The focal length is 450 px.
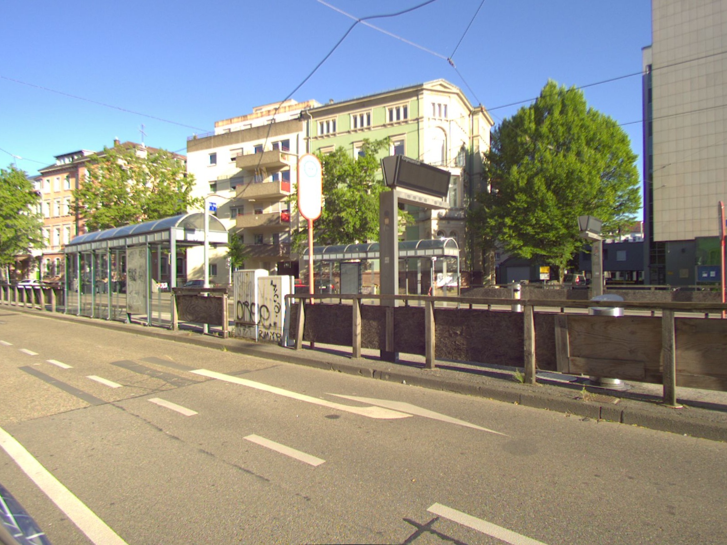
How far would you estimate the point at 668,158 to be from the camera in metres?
33.5

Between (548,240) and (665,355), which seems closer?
(665,355)

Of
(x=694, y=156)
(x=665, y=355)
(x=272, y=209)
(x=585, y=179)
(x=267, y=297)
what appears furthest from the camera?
(x=272, y=209)

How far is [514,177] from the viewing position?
30.0 m

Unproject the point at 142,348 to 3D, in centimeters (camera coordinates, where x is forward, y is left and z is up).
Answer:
(952, 466, -155)

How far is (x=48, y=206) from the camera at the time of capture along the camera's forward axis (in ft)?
196

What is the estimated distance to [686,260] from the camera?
33034 mm

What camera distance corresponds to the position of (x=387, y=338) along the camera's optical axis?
7034 millimetres

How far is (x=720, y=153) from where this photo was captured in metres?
31.6

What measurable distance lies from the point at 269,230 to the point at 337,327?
36.0m

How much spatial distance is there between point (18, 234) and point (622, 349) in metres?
64.7

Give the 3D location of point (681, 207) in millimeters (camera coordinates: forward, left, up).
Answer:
(32980, -22943, 4566)

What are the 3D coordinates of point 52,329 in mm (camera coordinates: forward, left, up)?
(13546, 9363, -1660)

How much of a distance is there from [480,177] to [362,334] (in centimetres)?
3485

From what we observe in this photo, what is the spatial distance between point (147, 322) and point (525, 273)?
43548mm

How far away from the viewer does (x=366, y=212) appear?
98.1 feet

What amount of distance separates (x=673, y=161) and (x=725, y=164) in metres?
3.06

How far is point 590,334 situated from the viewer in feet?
17.0

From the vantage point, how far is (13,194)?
54.3 meters

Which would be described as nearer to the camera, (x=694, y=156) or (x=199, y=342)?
(x=199, y=342)

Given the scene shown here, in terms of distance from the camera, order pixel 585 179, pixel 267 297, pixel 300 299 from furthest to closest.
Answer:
1. pixel 585 179
2. pixel 267 297
3. pixel 300 299

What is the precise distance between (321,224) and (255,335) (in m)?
25.7

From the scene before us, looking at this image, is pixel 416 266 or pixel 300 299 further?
pixel 416 266
